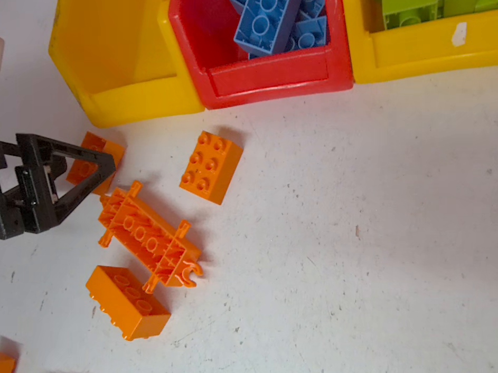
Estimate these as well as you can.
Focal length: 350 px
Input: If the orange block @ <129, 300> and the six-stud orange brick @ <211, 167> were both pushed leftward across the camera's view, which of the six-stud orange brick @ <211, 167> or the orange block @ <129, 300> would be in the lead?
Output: The orange block.
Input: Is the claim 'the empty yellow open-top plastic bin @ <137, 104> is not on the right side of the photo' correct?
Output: Yes.
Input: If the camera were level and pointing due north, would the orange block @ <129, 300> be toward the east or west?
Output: West.
